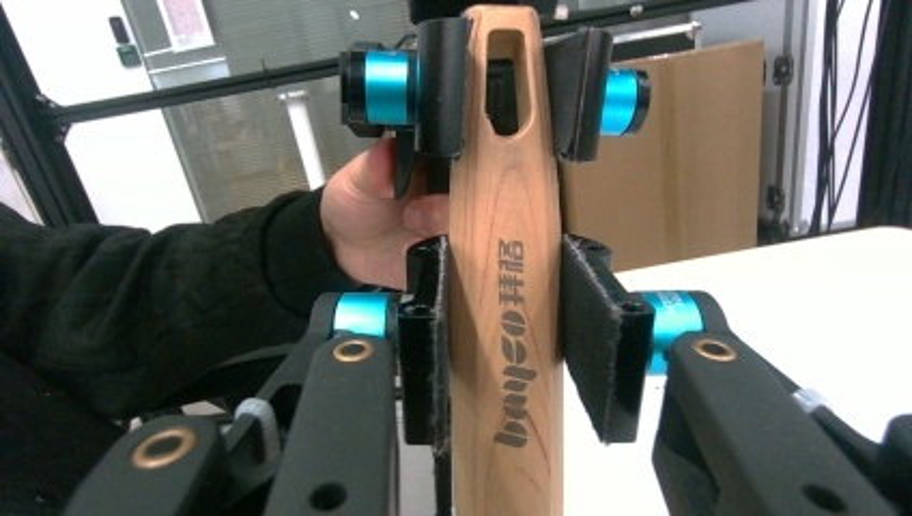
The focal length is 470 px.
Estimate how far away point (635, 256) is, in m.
1.898
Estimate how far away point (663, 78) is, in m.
1.702
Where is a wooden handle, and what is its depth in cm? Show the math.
Location: (504, 209)
Edges: (451, 261), (557, 260)
Apparent size = sqrt((557 - 451)^2 + (261 - 260)^2) = 106 px
Physical size ≈ 2.1 cm
Distance = focal length * physical size / apparent size = 470 * 2.1 / 106 = 9.3 cm
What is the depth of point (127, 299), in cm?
32.8
